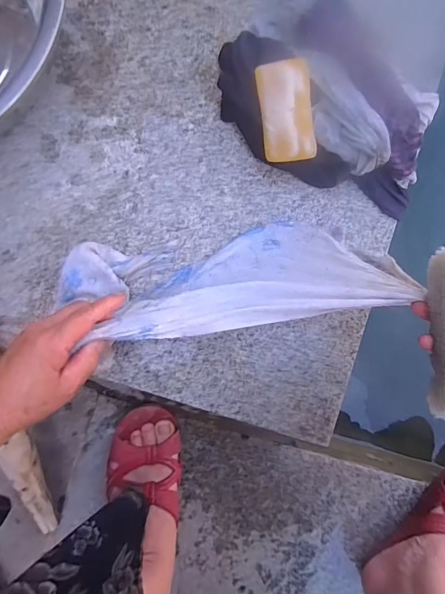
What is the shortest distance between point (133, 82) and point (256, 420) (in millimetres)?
456

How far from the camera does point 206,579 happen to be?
1.896 feet

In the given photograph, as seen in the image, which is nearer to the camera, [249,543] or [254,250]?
[254,250]

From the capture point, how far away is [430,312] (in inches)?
13.94

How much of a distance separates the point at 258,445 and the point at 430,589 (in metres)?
0.262

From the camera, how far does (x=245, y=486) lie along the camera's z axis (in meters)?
0.567

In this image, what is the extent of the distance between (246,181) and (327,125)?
0.404ft

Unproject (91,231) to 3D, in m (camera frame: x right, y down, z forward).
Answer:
(-0.162, -0.084, 0.462)

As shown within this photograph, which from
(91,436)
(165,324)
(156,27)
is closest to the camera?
(165,324)

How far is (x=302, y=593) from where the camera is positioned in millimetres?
588

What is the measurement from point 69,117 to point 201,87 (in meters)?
0.171

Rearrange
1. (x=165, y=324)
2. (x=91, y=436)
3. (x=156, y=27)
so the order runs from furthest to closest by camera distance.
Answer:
(x=91, y=436) → (x=156, y=27) → (x=165, y=324)

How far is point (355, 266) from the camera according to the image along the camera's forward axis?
0.416m

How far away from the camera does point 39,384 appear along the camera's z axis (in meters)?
0.327

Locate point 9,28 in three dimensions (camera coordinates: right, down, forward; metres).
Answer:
(-0.266, -0.338, 0.443)

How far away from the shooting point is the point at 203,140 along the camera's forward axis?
1.494 ft

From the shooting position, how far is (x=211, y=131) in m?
0.455

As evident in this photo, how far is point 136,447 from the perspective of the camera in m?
0.529

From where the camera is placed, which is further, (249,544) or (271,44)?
(249,544)

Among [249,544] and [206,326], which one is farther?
[249,544]

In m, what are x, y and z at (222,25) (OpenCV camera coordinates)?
(0.001, -0.359, 0.447)

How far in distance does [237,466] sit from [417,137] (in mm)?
511

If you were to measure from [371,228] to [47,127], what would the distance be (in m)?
0.432
